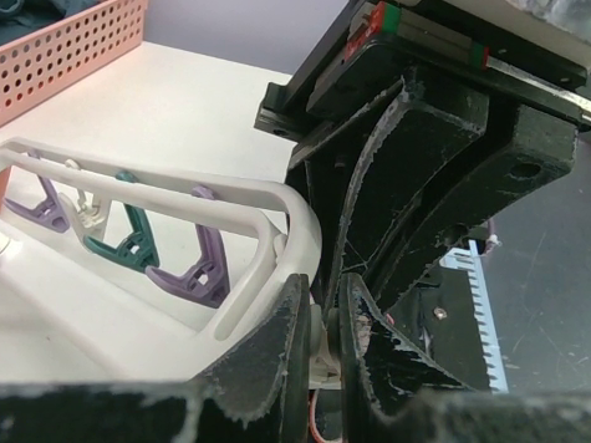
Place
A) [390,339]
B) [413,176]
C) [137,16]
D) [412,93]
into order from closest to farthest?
[390,339]
[412,93]
[413,176]
[137,16]

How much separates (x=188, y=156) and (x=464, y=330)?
1.060 feet

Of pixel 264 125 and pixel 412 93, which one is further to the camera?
pixel 264 125

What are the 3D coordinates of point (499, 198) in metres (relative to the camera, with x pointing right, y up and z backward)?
(0.056, 0.006, -0.144)

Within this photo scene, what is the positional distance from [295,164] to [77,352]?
10.21 inches

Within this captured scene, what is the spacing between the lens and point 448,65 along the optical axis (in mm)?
119

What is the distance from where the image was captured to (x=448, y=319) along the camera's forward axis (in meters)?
0.459

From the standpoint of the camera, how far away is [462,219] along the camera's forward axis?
0.153 metres

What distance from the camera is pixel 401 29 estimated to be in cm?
11.8

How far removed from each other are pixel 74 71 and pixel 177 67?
13.2 cm

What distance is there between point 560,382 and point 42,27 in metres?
0.616

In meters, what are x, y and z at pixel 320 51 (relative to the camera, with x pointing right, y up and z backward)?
(0.008, 0.051, -0.159)

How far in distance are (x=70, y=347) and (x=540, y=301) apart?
40.6 cm

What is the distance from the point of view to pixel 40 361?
37.1cm

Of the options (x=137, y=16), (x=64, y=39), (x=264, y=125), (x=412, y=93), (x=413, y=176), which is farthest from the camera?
(x=137, y=16)

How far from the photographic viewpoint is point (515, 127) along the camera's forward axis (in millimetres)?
125

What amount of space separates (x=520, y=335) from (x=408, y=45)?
410mm

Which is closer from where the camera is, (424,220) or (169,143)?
(424,220)

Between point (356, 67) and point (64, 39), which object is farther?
point (64, 39)

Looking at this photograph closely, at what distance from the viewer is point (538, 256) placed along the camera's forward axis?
546 millimetres

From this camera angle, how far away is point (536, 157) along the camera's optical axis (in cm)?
12.6

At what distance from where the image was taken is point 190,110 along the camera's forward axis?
2.077 ft

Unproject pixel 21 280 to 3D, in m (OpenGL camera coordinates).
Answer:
(-0.110, -0.024, -0.225)
